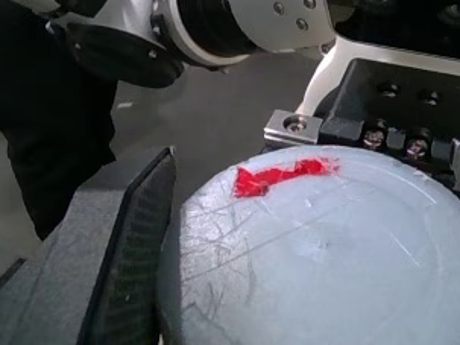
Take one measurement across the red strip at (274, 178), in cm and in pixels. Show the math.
Real span ≈ 1.5 cm
Edge pixels: (234, 184), (334, 171)
Apparent span = √((334 - 234)² + (184 - 171)²) = 101 px
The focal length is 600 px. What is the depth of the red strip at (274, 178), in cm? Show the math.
Distance = focal length · real span / apparent span = 600 · 1.5 / 101 = 8.9 cm
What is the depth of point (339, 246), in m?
0.080
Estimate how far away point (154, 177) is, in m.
0.088
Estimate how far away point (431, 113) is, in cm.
13.9
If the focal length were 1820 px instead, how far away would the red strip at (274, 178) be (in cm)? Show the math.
Distance = focal length · real span / apparent span = 1820 · 1.5 / 101 = 27.0 cm
